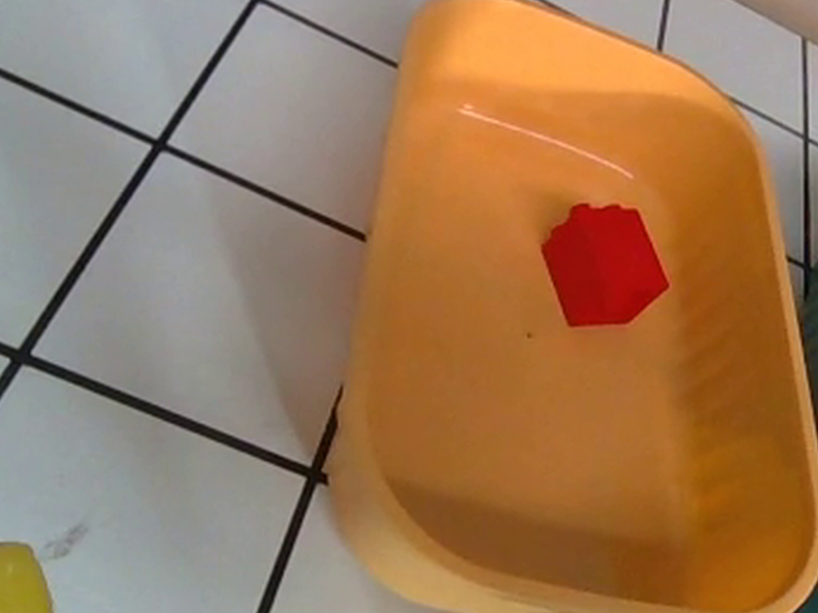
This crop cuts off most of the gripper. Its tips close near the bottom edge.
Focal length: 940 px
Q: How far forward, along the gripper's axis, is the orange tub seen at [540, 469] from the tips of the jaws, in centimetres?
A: Roughly 20 cm ahead of the tips.
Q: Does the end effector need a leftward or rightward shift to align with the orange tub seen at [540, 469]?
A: Right.
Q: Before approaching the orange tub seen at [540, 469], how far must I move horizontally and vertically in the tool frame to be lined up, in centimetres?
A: You'd move 1 cm to the right and 15 cm down.
